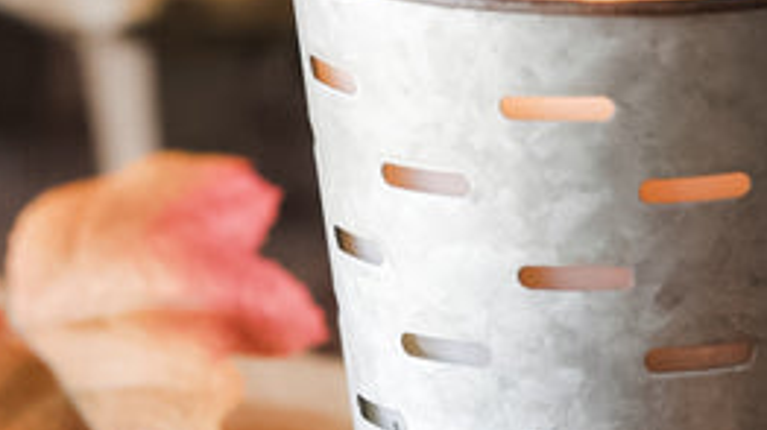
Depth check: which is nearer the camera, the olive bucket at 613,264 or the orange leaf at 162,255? The olive bucket.
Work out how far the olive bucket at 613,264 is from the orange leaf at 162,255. 12.8 cm.
